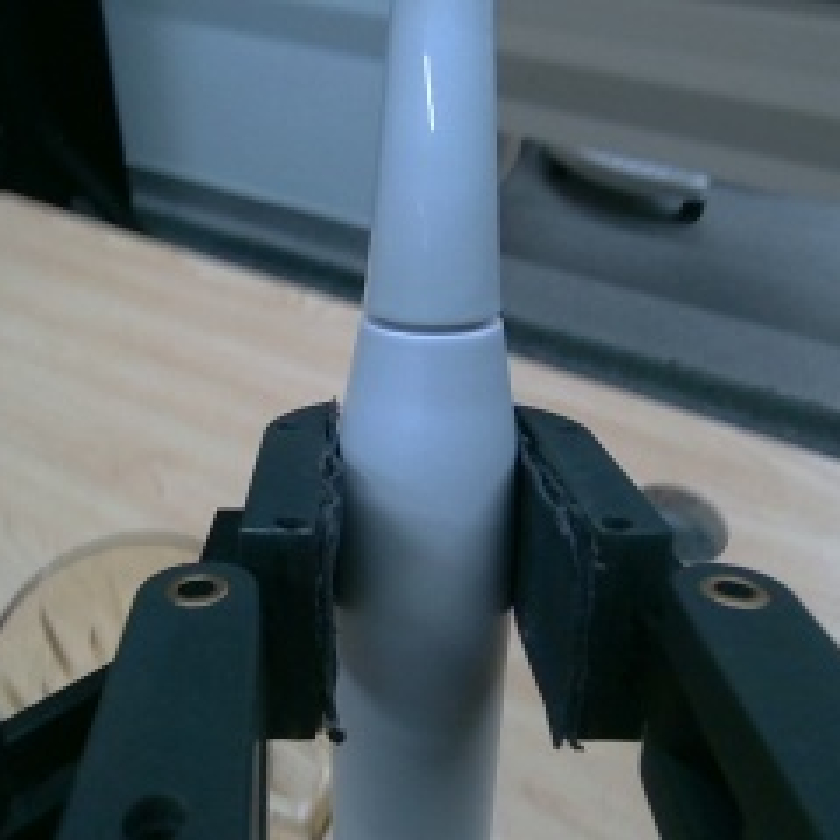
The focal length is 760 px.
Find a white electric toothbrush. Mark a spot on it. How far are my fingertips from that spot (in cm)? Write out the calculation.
Where the fingertips would meet: at (415, 478), depth ≈ 11.2 cm
White electric toothbrush: at (425, 428), depth ≈ 8.7 cm
Ahead = object depth - fingertip depth = 8.7 - 11.2 = -2.5 cm
Right of the fingertips ≈ -0.1 cm
Down from the fingertips ≈ -0.7 cm
Total distance = √(ahead² + right² + down²) = √((-2.5)² + (-0.1)² + (-0.7)²) = 2.6 cm
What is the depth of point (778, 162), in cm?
115.2
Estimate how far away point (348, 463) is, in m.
0.093
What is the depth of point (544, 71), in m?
1.210
